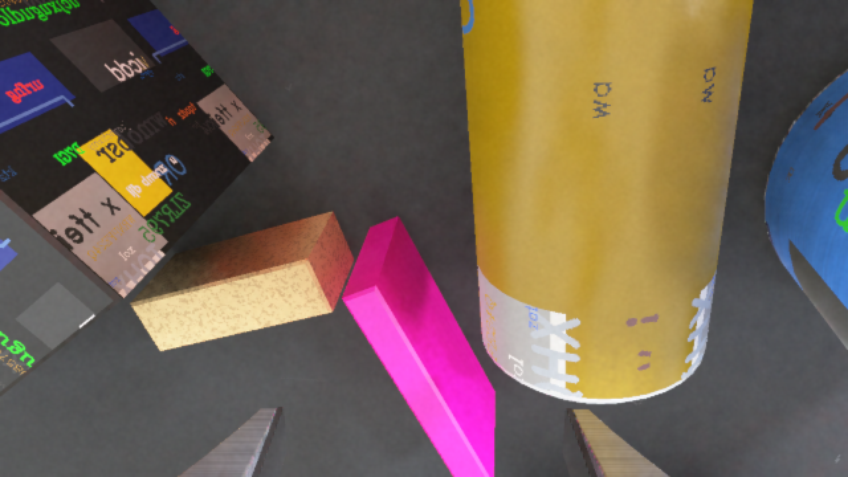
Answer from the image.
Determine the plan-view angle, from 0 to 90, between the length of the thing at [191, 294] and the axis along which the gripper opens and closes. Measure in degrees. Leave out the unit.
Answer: 19
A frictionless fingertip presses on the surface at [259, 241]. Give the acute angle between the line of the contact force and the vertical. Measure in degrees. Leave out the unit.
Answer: 90
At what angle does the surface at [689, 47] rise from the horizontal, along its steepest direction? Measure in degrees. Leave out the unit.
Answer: 25
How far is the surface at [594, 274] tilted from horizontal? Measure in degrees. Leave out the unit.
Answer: 5
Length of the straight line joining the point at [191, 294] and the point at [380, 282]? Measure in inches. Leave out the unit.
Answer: 2
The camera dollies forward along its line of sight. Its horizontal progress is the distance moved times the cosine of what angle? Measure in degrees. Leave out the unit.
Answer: 61
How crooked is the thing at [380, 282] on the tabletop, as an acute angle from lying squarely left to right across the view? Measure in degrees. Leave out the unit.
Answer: 64
